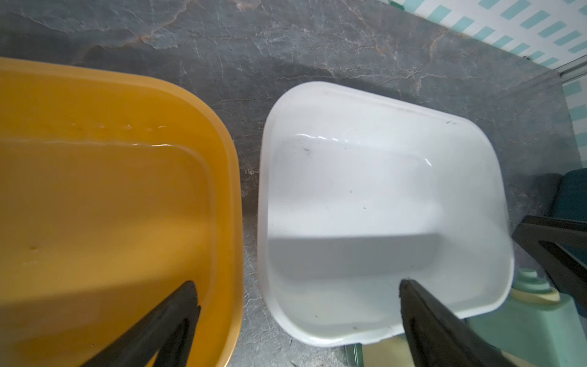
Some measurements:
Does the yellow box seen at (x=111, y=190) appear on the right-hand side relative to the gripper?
no

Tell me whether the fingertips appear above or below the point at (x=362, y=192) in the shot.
below

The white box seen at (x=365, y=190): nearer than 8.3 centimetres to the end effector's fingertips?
no

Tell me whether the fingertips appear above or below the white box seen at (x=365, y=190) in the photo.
below

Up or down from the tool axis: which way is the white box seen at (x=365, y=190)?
down

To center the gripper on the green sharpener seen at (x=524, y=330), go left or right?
right

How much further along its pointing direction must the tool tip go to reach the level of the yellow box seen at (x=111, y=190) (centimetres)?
6.6 centimetres

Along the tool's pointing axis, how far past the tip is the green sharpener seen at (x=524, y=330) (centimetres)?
5.1 centimetres

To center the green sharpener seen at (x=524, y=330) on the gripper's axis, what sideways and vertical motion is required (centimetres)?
21.8 centimetres right; 12.2 centimetres down

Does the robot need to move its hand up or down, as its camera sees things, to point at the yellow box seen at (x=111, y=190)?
up

